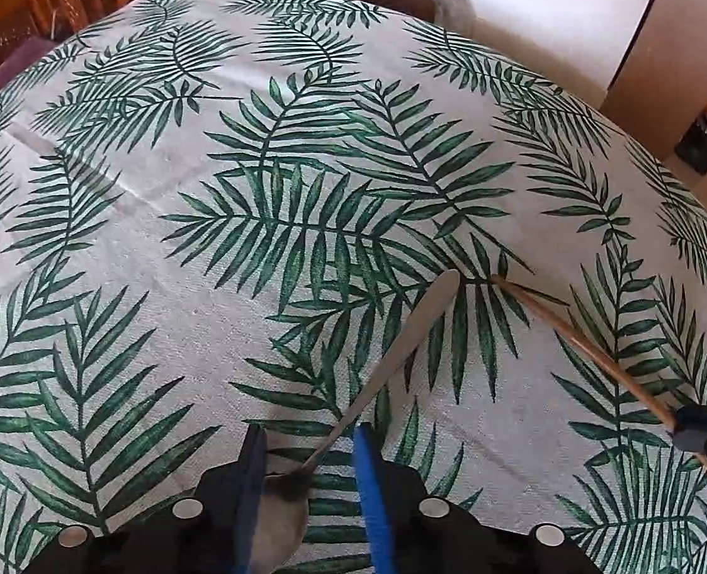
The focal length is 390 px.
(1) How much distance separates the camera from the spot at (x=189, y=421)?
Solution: 12.2 cm or so.
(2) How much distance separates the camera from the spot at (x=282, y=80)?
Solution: 22.2 cm or so.
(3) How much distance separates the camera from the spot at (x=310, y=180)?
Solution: 17.8 cm or so.
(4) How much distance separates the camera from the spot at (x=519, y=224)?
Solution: 17.8 cm or so.
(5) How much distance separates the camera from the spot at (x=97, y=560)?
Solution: 5.0 cm or so.
